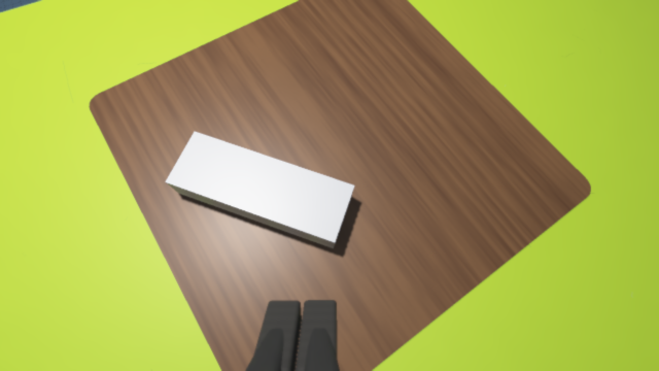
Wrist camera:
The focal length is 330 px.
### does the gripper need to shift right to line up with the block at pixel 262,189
No

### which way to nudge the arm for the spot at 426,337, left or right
Easy: right.

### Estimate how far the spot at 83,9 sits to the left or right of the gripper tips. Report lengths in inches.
I'd say 7.7 in to the left.

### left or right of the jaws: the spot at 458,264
Right, judging by the image.

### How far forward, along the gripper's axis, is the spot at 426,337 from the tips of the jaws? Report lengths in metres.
0.077 m from the fingertips.

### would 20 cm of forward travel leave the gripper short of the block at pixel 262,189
No

